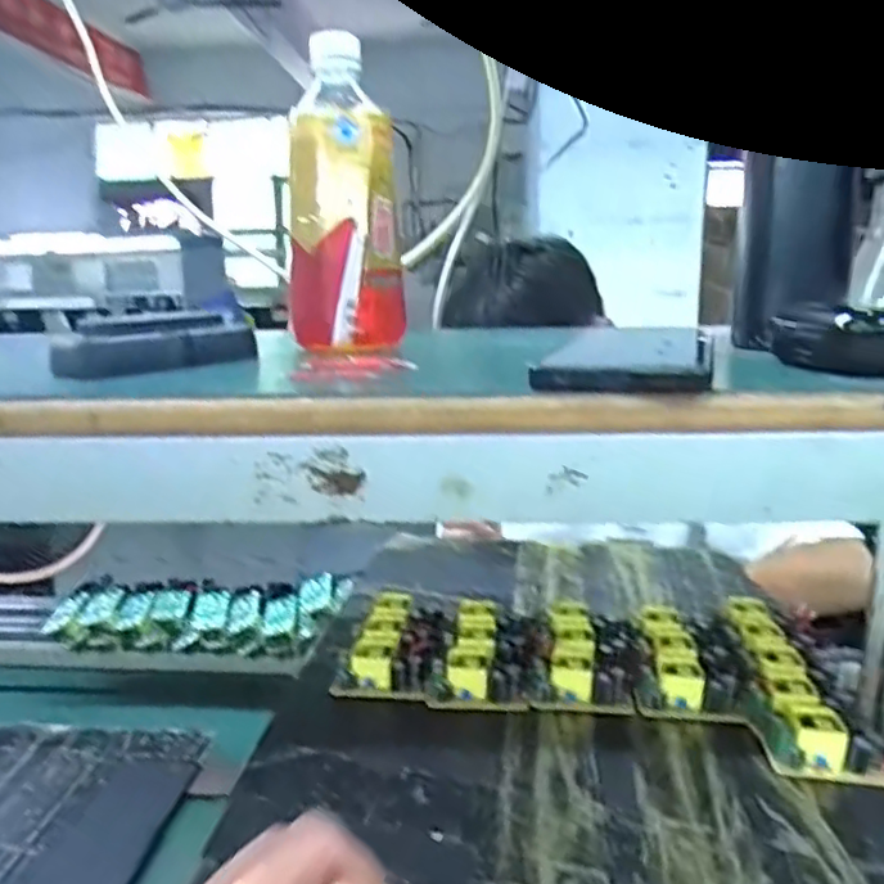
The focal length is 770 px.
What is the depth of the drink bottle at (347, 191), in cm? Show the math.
Opposite edges: (345, 30), (345, 353)
True span ≈ 20.1 cm
Span in pixels = 353 - 30 = 323 px
Distance from the camera = focal length × true span / span in pixels = 770 × 20.1 / 323 = 47.9 cm
